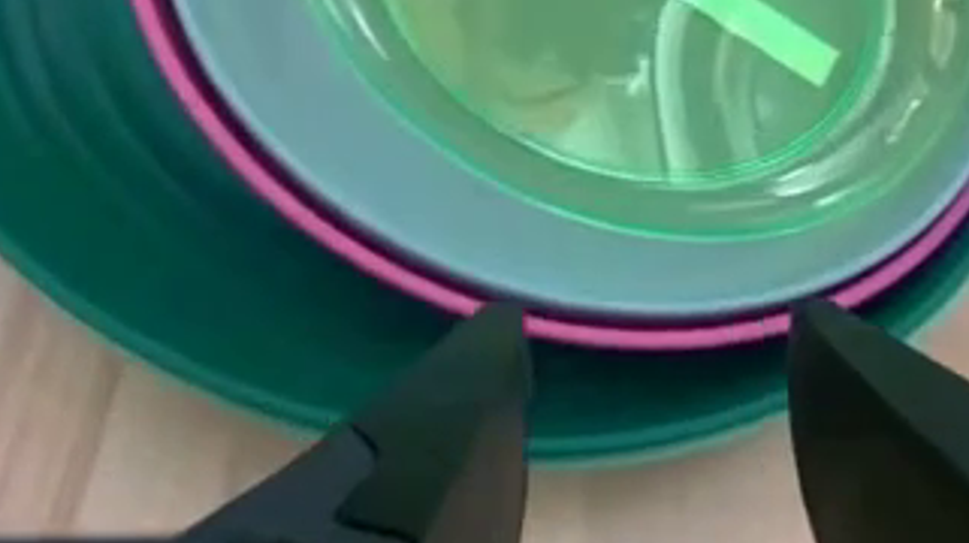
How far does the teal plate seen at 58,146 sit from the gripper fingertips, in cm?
approximately 12.6cm
